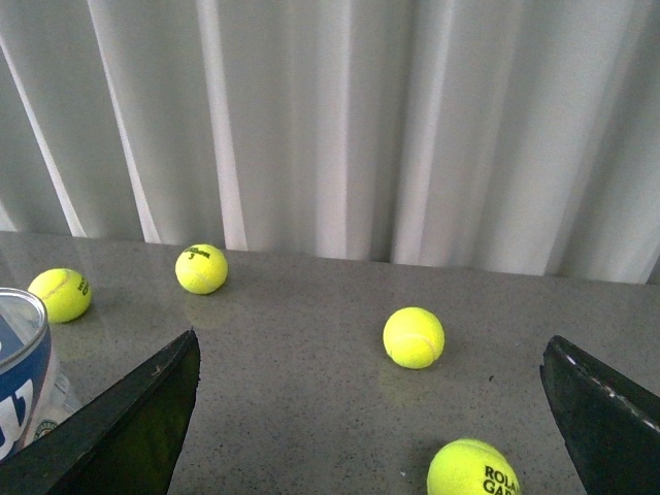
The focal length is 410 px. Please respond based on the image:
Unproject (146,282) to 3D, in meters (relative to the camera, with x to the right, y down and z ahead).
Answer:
(-0.273, 0.044, 0.608)

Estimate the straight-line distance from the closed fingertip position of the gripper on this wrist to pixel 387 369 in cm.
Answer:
38.6

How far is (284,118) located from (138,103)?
204 mm

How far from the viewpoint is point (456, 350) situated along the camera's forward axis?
495mm

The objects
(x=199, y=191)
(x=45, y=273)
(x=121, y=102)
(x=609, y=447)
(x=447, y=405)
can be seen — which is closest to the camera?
(x=609, y=447)

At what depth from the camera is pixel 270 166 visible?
0.631m

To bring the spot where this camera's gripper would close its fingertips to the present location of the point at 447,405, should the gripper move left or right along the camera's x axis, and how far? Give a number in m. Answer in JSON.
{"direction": "right", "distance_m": 0.113}

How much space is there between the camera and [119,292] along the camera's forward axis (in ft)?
1.916

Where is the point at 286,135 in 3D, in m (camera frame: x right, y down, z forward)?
(-0.067, -0.176, 0.619)

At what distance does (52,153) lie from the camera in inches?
24.39

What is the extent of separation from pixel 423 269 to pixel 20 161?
68.4cm

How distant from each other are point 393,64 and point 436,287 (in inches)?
12.49

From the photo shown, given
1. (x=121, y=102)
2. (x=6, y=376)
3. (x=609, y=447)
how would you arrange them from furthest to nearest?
(x=121, y=102), (x=6, y=376), (x=609, y=447)

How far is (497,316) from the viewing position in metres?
0.556

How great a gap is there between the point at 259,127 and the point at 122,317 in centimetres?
32.1

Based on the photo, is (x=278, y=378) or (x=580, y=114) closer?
(x=278, y=378)

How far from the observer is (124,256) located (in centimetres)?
66.6

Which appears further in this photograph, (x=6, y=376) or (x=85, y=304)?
(x=85, y=304)

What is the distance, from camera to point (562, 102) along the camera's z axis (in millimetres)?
520

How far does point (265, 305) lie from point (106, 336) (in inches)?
7.87

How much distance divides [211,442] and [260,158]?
39.5cm

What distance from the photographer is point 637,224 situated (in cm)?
59.3

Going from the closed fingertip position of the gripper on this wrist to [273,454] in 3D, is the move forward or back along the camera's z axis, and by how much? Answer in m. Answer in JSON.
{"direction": "forward", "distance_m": 0.274}

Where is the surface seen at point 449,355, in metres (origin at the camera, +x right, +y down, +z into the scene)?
(0.141, 0.122, 0.488)

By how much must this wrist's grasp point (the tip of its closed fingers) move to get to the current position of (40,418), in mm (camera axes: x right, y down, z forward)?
(-175, 73, 135)

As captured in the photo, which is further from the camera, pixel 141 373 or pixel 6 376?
pixel 6 376

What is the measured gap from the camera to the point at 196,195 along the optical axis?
27.33 inches
